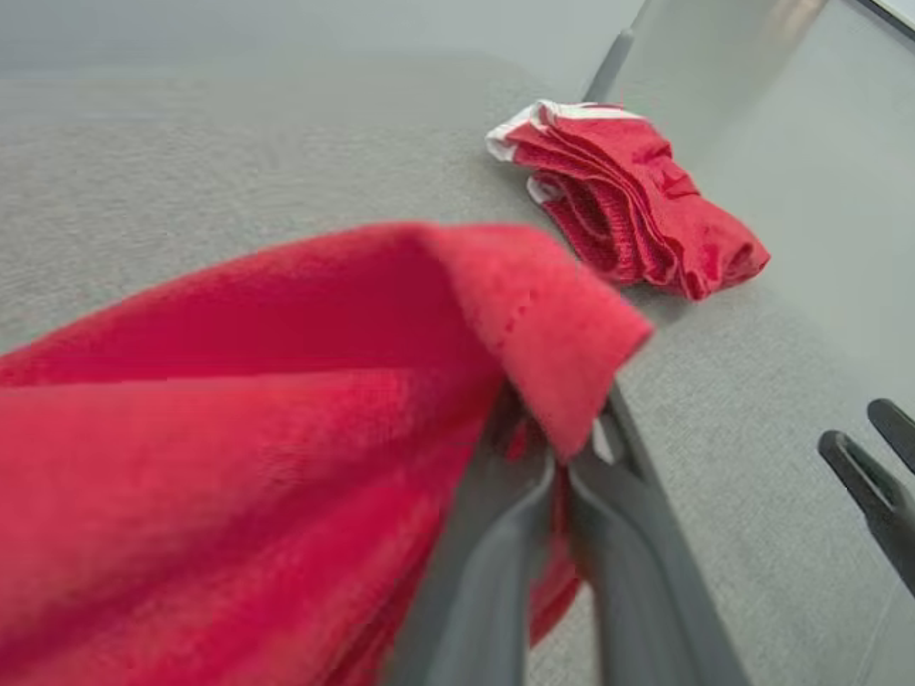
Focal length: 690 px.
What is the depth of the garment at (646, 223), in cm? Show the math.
True size ≈ 15.2 cm
Opposite edges: (534, 103), (710, 292)
Apparent size = sqrt((710 - 534)^2 + (292 - 103)^2) = 258 px
Depth = focal length * true size / apparent size = 690 * 15.2 / 258 = 40.7 cm
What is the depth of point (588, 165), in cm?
38.9
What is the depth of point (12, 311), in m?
0.237
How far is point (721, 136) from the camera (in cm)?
188.2
